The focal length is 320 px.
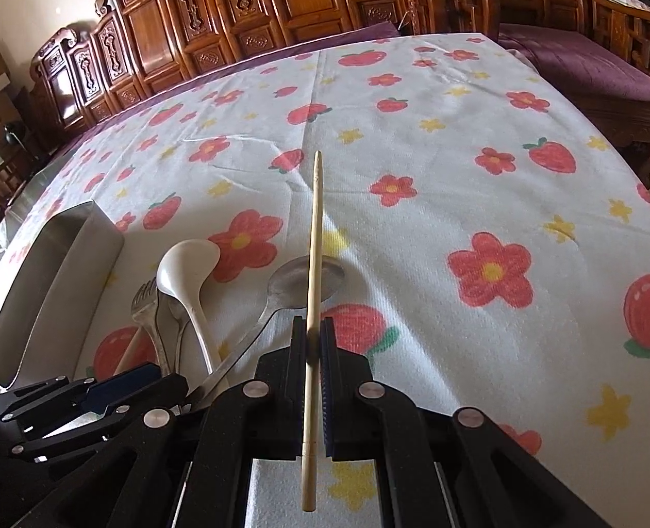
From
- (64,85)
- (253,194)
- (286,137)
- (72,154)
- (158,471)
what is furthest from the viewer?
(64,85)

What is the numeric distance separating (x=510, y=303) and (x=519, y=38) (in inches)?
35.38

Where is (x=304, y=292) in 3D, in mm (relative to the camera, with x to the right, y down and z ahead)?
(-12, 17, 193)

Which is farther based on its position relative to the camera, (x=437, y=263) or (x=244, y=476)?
(x=437, y=263)

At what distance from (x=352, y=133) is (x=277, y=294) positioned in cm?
18.3

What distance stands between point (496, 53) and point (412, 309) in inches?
17.99

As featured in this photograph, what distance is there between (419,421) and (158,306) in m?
0.199

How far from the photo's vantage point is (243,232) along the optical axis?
244 mm

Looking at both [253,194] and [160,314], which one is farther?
[253,194]

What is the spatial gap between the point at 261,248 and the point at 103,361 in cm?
16.1

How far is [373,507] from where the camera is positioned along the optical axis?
115 mm

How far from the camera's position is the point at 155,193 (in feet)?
1.063

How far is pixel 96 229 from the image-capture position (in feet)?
0.798

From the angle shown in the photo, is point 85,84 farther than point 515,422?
Yes

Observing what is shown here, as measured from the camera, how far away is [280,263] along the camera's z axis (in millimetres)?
216

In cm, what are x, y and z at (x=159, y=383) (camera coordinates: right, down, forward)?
(-8.8, 6.6, 14.6)

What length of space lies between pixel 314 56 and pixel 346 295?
0.491 meters

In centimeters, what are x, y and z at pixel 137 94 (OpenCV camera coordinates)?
(-87.8, -79.1, 114.7)

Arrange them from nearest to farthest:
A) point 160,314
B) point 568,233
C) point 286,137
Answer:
point 568,233 → point 160,314 → point 286,137

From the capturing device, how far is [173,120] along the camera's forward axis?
0.470 meters

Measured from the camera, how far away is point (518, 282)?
0.538ft

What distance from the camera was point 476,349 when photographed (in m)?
0.150

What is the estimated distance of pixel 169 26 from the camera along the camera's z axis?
935 mm
